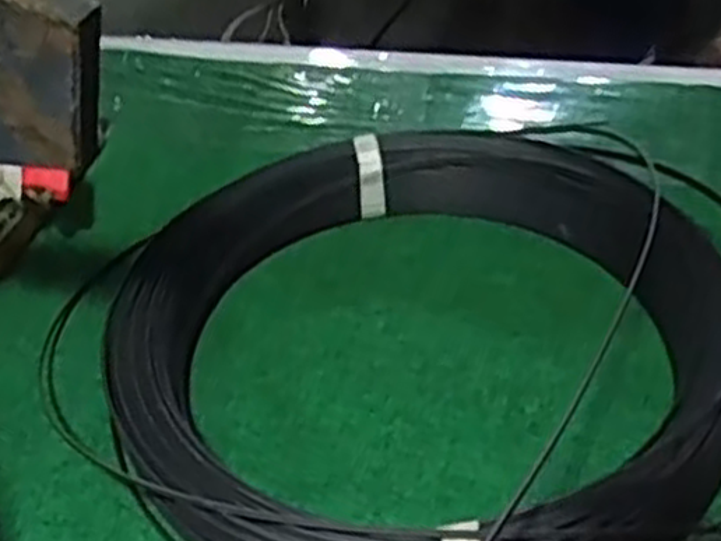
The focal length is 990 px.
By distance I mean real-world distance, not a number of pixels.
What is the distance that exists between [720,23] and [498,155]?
159.5cm

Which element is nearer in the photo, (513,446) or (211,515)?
(211,515)

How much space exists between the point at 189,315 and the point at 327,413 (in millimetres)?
91

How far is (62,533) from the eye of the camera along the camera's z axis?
45.8cm

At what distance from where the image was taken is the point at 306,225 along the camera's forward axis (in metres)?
0.600

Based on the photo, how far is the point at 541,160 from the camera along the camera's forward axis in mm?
575

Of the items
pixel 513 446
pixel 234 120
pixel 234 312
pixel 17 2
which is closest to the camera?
pixel 17 2

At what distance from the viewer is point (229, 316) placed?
562 millimetres

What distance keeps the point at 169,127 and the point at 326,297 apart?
0.713 feet

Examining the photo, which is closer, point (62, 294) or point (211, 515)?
point (211, 515)

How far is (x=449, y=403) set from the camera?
0.510 m

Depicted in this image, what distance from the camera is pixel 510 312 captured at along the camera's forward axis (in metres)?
0.555

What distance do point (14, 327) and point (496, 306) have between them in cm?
27.9

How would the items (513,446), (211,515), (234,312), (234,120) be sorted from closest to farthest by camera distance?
1. (211,515)
2. (513,446)
3. (234,312)
4. (234,120)

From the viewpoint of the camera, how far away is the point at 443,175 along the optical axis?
595mm

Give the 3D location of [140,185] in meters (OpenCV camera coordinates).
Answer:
(-0.147, -0.057, 0.654)

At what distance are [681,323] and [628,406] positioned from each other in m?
0.049

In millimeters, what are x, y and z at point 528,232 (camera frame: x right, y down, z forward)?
(100, -22, 603)

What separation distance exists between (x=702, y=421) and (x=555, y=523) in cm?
7.6

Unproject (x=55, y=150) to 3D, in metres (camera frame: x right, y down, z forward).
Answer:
(-0.118, -0.046, 0.377)

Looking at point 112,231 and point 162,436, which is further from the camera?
point 112,231

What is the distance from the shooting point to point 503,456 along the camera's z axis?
48.2cm

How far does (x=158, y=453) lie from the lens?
43.3 cm
